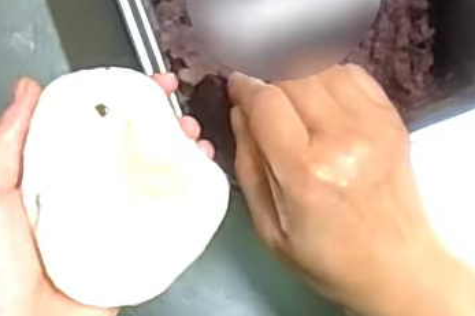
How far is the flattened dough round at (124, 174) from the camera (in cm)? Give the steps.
Edge pixels: (120, 67), (120, 309)
Physical size ≈ 10.5 cm
Size in the image = 309 - 67 = 242 px
Focal length ≈ 790 px
Depth = focal length * physical size / size in the image = 790 * 10.5 / 242 = 34.3 cm
